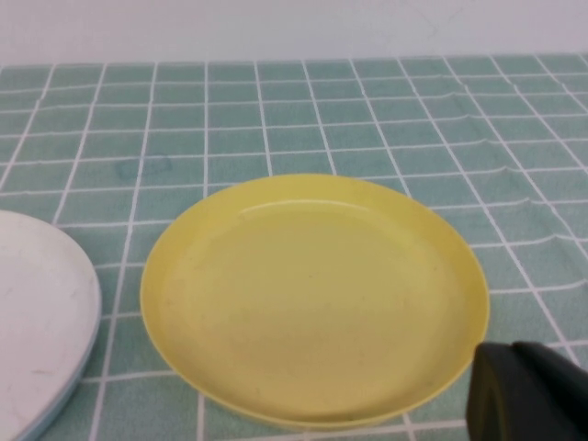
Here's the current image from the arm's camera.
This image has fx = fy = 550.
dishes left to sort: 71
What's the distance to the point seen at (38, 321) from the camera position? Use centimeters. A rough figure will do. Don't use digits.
thirty centimetres
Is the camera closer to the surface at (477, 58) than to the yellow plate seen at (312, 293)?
nope
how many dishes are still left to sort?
there are 71 dishes left to sort.
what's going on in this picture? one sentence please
a yellow plate sits on a grey-green tiled surface with part of a white plate at the left edge and something dark in the bottom right corner.
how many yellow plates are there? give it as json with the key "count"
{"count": 1}
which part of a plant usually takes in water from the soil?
the roots usually take in water from the soil.
